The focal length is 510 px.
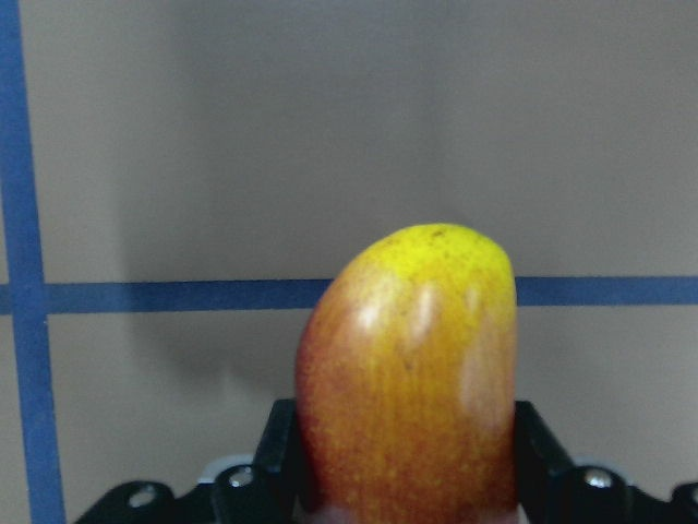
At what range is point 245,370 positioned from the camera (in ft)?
0.612

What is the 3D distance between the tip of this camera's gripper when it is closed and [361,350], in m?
0.039

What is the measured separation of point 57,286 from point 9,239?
2.2cm

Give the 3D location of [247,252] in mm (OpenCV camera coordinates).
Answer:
(-39, -3, 180)

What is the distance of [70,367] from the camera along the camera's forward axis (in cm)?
18.0

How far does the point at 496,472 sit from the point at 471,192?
3.74 inches

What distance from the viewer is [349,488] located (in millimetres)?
126

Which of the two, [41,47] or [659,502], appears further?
[41,47]

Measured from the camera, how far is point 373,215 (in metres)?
0.182

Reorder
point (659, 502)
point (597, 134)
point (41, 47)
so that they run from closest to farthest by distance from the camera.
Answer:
point (659, 502) < point (41, 47) < point (597, 134)

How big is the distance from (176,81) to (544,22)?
0.417 feet

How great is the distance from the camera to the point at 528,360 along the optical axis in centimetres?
19.7

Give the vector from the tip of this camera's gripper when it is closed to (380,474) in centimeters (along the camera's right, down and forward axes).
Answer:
(-0.6, 1.3, -3.6)

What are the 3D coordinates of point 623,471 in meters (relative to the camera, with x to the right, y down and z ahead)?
(0.109, 0.087, 0.209)

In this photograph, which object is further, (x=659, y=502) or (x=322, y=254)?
(x=322, y=254)

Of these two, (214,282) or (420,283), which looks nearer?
(420,283)

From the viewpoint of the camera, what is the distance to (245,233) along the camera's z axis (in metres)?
0.179

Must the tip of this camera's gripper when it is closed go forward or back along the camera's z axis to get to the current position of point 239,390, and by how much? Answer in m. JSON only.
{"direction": "forward", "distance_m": 0.028}

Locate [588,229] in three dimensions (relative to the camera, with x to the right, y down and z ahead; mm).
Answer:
(86, -11, 190)

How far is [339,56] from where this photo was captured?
17.2 cm

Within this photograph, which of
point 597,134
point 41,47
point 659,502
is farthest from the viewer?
point 597,134

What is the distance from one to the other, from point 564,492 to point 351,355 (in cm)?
5.5

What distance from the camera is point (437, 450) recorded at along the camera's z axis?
0.404ft

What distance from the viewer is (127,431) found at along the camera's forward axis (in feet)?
0.610

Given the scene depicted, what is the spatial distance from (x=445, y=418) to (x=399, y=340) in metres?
0.022

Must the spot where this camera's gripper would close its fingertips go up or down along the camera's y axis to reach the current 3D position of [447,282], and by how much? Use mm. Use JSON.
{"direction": "up", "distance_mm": 33}
